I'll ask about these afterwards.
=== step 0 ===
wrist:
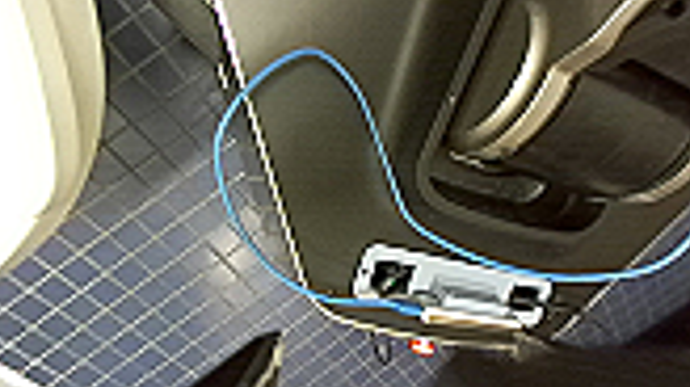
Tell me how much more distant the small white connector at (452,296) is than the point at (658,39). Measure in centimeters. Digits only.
13.8
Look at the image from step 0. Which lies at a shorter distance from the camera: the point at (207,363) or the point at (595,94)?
point at (595,94)
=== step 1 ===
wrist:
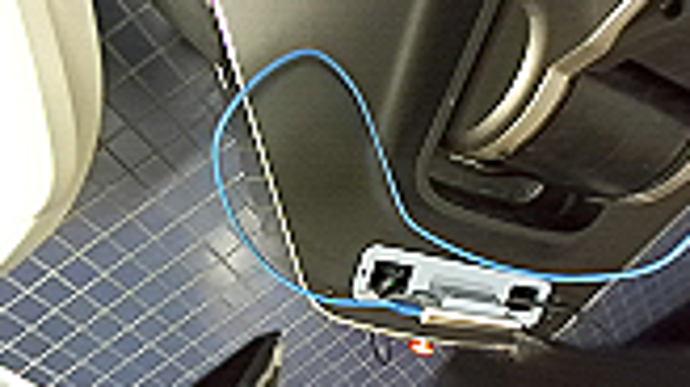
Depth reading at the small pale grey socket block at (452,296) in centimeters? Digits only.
34.6
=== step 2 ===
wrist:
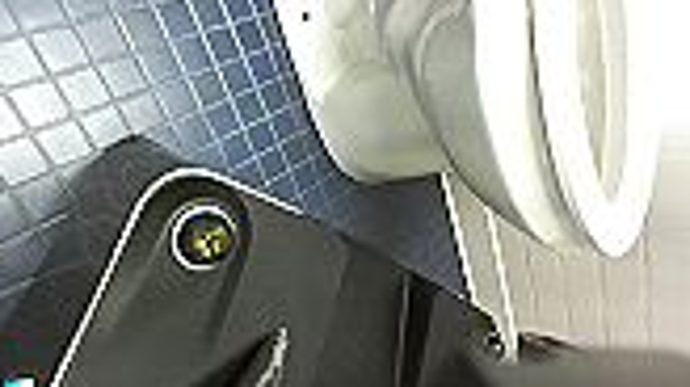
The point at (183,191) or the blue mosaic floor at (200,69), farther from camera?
blue mosaic floor at (200,69)
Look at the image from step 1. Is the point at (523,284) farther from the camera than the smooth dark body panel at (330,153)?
Yes
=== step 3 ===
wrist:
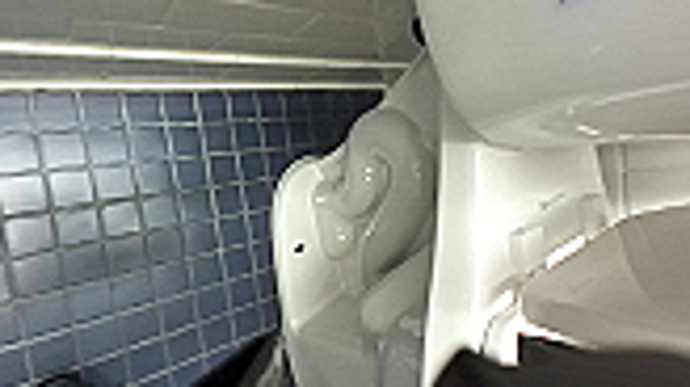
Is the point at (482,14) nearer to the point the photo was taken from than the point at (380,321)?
Yes
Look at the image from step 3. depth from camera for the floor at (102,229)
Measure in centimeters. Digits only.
52.4
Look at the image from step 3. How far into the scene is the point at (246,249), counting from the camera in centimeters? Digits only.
64.4
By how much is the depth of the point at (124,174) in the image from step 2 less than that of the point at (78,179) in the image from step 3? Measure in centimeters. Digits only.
15.0
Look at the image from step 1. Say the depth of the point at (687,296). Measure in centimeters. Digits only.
112.6
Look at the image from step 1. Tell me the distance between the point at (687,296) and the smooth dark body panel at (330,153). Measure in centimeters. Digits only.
135.7
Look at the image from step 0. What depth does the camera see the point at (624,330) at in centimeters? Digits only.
110.2
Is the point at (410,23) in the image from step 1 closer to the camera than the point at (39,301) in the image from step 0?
Yes
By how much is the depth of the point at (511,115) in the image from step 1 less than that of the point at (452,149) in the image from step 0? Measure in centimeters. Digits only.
5.1
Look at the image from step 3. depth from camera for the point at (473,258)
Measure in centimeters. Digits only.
33.6
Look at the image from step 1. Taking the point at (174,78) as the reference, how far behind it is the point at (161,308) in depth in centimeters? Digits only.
11.5
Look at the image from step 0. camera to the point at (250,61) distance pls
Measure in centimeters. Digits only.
27.3
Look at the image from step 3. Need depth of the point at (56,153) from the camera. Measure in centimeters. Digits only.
50.0
